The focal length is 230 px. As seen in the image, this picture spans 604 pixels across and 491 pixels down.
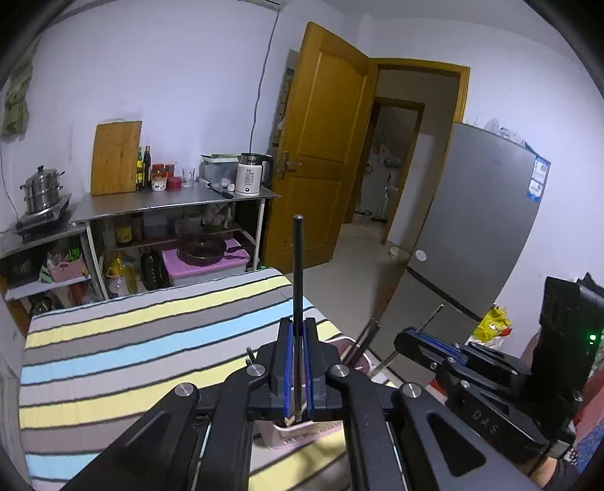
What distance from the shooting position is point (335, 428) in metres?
0.305

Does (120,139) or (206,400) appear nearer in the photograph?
(206,400)

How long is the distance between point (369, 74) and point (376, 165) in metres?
2.226

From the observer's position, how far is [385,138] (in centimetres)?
319.3

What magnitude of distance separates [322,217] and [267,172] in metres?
0.778

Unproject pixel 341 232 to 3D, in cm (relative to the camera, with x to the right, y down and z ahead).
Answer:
(57.4, -43.0, 307.6)

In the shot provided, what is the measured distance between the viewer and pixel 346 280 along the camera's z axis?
2.078m

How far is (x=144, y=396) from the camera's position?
28.1cm

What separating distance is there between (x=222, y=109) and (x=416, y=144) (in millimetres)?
2272

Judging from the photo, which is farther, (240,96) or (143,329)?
(240,96)

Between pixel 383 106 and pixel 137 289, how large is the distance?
3644mm

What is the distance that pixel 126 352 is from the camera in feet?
1.108

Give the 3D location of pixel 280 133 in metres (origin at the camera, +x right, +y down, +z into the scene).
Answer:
(-0.116, -0.829, 1.312)

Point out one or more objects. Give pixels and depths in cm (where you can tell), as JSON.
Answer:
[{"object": "black chopstick", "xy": [298, 272]}, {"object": "grey fridge", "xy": [472, 226], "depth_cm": 78.0}, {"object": "metal shelf", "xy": [174, 200], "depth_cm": 104.8}, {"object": "yellow door", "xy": [320, 144], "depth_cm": 147.9}]

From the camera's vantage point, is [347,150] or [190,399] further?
[347,150]

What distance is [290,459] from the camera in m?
0.257

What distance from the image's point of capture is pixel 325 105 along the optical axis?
131.3 centimetres

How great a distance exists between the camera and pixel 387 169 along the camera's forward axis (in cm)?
358.6
